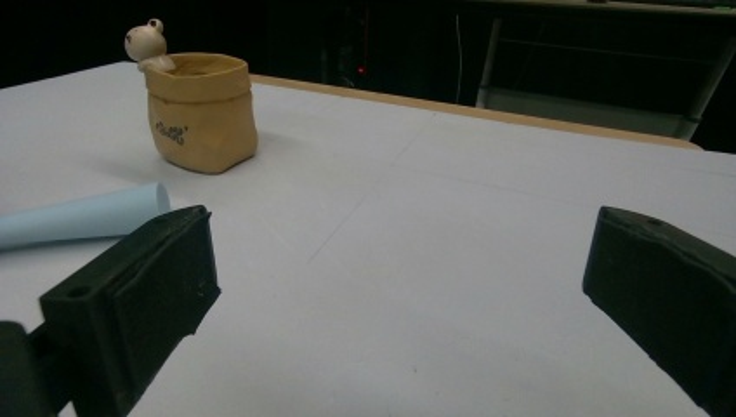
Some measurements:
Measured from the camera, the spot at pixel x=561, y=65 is 1484 mm away.
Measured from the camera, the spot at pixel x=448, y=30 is 1540 mm away.
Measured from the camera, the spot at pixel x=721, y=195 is 304 mm away.
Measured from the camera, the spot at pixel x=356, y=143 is 356 mm away.
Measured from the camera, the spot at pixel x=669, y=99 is 1385 mm away.
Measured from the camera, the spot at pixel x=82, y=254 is 215 mm away.
